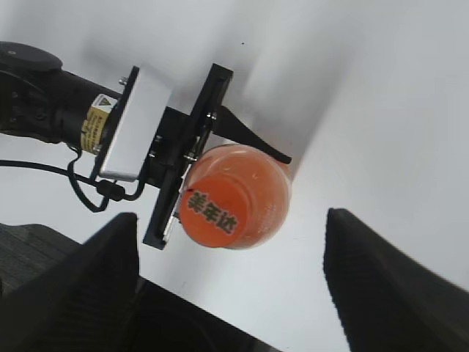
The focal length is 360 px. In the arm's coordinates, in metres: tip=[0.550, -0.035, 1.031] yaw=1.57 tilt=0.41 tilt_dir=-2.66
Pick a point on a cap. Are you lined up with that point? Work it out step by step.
Cap: at (212, 210)
Spot straight below the gripper: (242, 224)
Offset right in the image: about -0.011 m
Offset up in the image: about 0.006 m
Image right, in the arm's axes = (cos(yaw), sin(yaw)) = (cos(1.57), sin(1.57)) = (0.001, 1.000)
Image up, in the arm's axes = (-sin(yaw), cos(yaw)) = (-1.000, 0.001)
Move = offset right * image right + offset up * image up = -0.011 * (0.001, 1.000) + 0.006 * (-1.000, 0.001) = (-0.006, -0.011) m
Target = tip + move = (0.550, -0.035) + (-0.006, -0.011) = (0.544, -0.046) m
Distance to move = sqrt((-0.006)^2 + (-0.011)^2) = 0.013 m
Lined up (within 0.02 m)? 0.013 < 0.02, so yes
